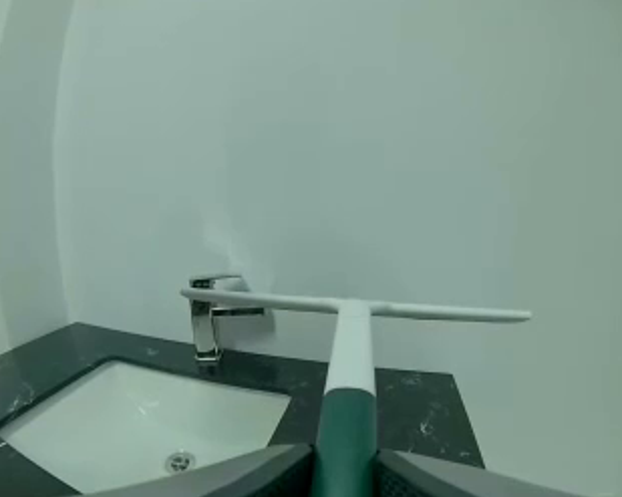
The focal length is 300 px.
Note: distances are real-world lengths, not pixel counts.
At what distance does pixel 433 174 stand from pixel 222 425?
0.576 m

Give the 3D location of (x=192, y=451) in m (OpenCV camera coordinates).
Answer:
(-0.225, 0.354, 0.461)

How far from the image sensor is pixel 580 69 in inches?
16.17

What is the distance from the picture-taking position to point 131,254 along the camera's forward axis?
68.5 centimetres

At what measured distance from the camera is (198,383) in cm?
52.3

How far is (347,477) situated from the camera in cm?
8.5

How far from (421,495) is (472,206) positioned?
519 millimetres

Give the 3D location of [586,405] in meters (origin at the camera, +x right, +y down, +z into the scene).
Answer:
(0.591, 0.321, 0.439)

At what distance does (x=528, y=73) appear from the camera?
1.449 ft

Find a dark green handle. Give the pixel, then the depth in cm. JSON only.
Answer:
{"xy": [345, 489], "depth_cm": 8.2}

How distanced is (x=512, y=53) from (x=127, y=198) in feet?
2.755

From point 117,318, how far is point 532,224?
0.958m

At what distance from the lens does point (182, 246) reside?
0.646 metres

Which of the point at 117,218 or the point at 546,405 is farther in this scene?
the point at 117,218

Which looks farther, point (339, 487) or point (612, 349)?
point (612, 349)

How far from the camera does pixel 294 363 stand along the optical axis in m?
0.578

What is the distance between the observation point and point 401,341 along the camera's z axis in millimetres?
540

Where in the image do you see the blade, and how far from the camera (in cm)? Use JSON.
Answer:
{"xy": [375, 306], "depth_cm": 17.8}
